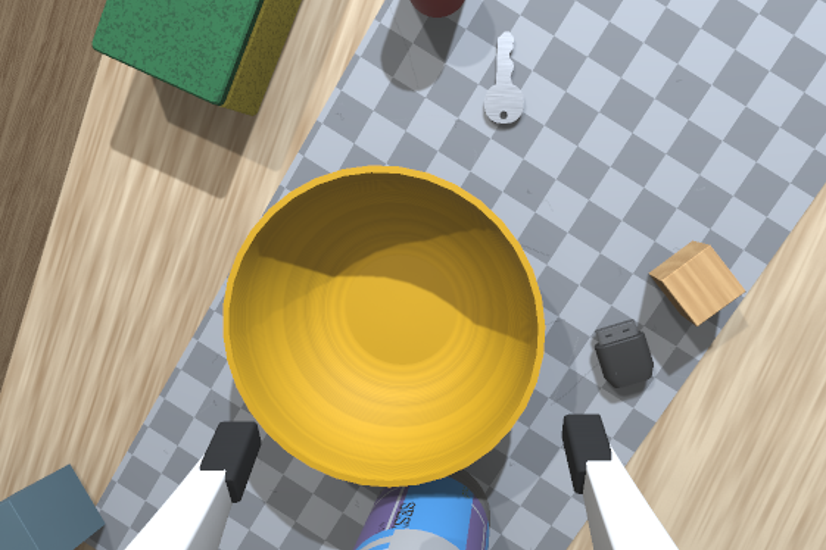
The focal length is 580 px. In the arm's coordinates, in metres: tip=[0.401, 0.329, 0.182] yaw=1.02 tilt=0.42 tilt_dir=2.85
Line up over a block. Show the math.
Block: at (697, 283)
Where the gripper would land: (466, 307)
Gap right in the image: about 0.108 m
Gap up in the image: about 0.017 m
Image right, in the arm's axes = (cos(yaw), sin(yaw)) = (cos(1.02), sin(1.02)) = (0.523, 0.852)
Image up, in the arm's axes = (-sin(yaw), cos(yaw)) = (-0.852, 0.523)
Move = gap right * image right + gap up * image up = 0.108 * (0.523, 0.852) + 0.017 * (-0.852, 0.523) = (0.042, 0.101) m
Target = tip + move = (0.401, 0.329) + (0.042, 0.101) = (0.443, 0.430) m
Length of the move = sqrt(0.042^2 + 0.101^2) = 0.109 m
Already lined up (within 0.02 m)? 0.109 >= 0.02, so no
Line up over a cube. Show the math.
Cube: at (43, 525)
Where the gripper would land: (466, 307)
Gap right in the image: about -0.216 m
Gap up in the image: about -0.110 m
Image right, in the arm's axes = (cos(yaw), sin(yaw)) = (cos(1.02), sin(1.02)) = (0.523, 0.852)
Image up, in the arm's axes = (-sin(yaw), cos(yaw)) = (-0.852, 0.523)
Move = gap right * image right + gap up * image up = -0.216 * (0.523, 0.852) + (-0.110) * (-0.852, 0.523) = (-0.019, -0.242) m
Target = tip + move = (0.401, 0.329) + (-0.019, -0.242) = (0.382, 0.087) m
Length of the move = sqrt((-0.019)^2 + (-0.242)^2) = 0.243 m
Already lined up (within 0.02 m)? 0.243 >= 0.02, so no
